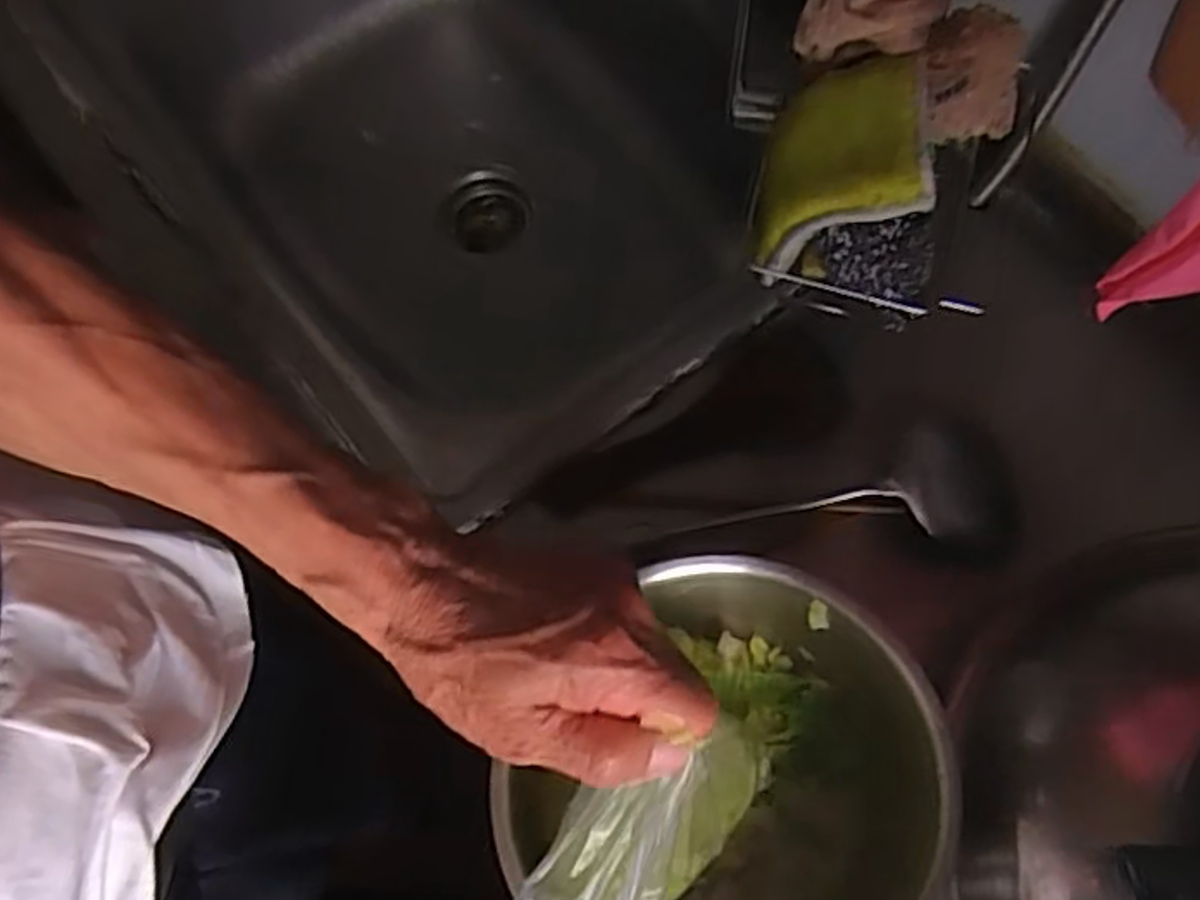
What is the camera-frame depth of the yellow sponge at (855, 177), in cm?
49.0
